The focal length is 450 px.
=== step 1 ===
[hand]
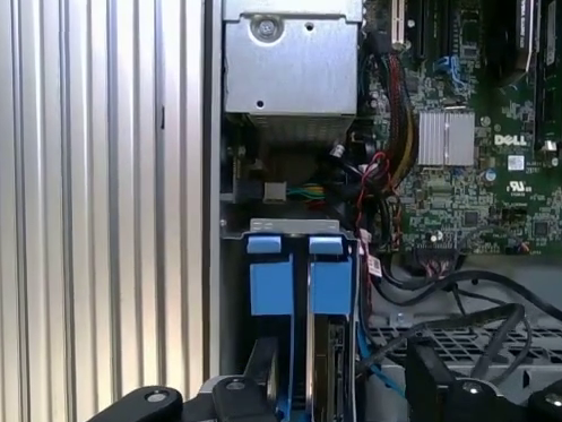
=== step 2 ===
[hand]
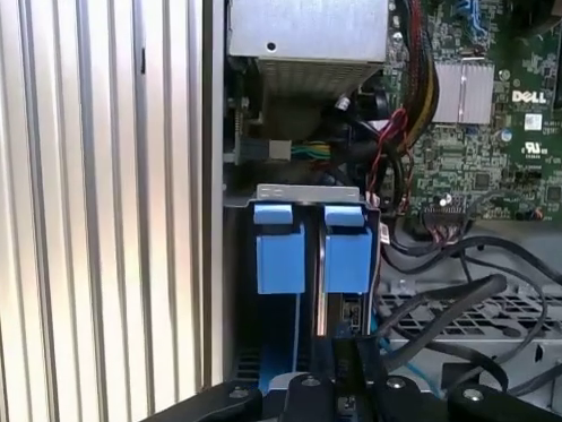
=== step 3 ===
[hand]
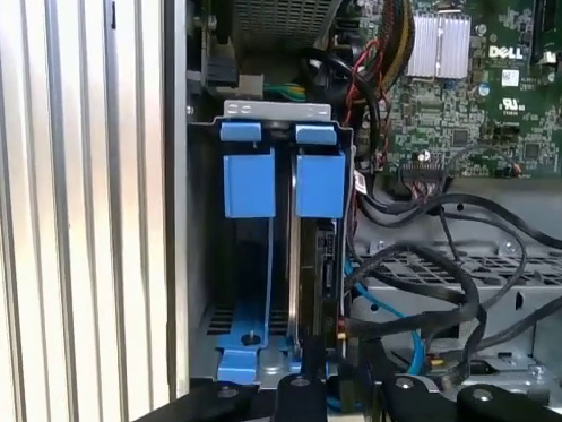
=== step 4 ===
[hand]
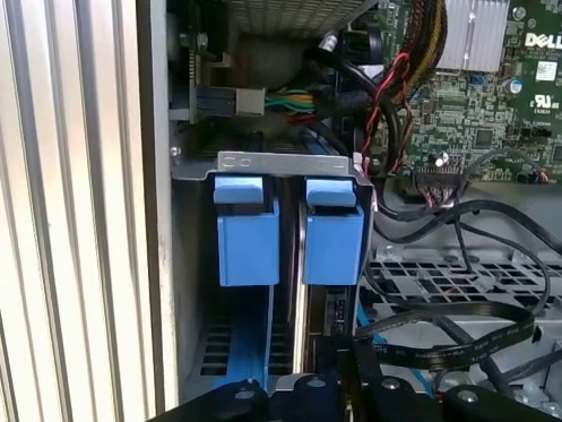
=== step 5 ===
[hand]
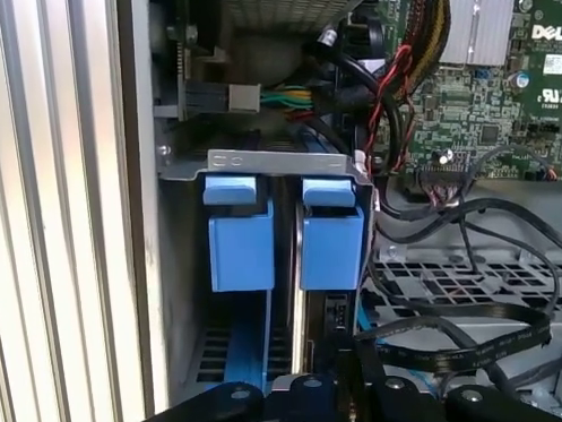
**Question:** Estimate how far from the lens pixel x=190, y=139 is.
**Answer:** approximately 0.173 metres

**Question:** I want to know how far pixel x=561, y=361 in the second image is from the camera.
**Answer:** approximately 0.263 metres

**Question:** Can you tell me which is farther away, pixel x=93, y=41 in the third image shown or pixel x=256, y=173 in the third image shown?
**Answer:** pixel x=93, y=41 in the third image shown

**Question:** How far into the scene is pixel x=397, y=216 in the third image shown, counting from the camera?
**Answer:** approximately 0.343 metres

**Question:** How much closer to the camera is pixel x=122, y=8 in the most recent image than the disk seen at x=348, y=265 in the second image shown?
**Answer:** 0.081 metres

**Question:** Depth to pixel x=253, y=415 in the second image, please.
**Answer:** approximately 0.102 metres

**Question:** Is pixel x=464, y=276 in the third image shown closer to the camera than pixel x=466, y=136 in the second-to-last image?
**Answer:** yep

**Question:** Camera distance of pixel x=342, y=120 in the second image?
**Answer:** approximately 0.270 metres

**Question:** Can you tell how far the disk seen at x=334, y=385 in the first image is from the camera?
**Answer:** approximately 0.231 metres

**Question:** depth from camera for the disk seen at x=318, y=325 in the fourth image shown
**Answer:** approximately 0.175 metres

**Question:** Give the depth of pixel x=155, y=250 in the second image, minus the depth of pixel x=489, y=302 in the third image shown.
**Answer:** 0.088 metres

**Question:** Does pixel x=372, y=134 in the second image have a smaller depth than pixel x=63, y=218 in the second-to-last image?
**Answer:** yep

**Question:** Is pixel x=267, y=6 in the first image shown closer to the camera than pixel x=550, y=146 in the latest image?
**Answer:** yep

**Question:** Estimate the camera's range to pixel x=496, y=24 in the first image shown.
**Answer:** approximately 0.323 metres

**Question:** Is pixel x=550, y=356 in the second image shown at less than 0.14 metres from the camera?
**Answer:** nope

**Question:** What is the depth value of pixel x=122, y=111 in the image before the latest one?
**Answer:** approximately 0.292 metres

